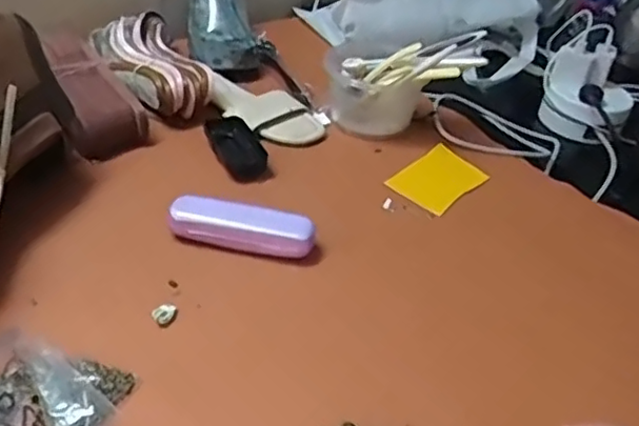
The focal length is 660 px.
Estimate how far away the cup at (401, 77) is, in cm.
79.9
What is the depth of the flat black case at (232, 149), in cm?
78.6
